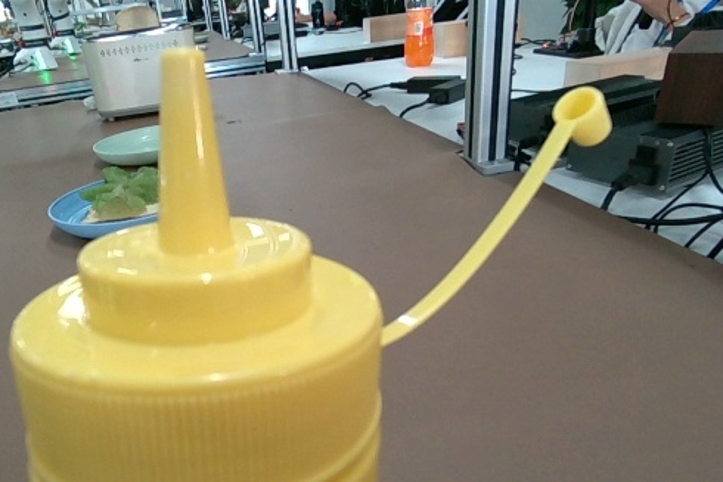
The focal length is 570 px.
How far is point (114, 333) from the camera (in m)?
0.07
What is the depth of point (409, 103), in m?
1.14
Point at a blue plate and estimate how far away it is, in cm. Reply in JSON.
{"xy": [67, 212], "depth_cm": 67.4}
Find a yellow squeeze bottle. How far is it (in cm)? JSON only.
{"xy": [198, 372], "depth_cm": 6.8}
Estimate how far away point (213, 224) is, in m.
0.08
